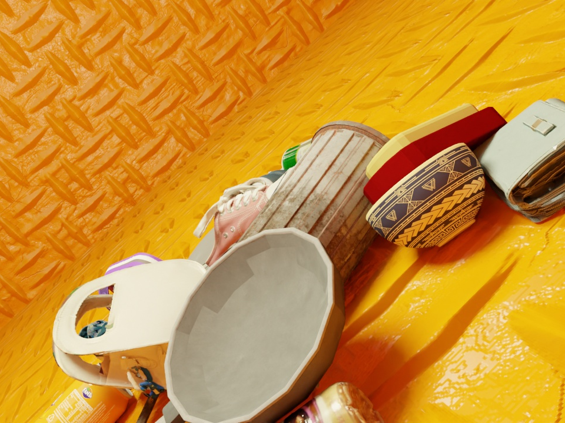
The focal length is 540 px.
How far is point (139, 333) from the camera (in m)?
0.645
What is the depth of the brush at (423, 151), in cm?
54.8
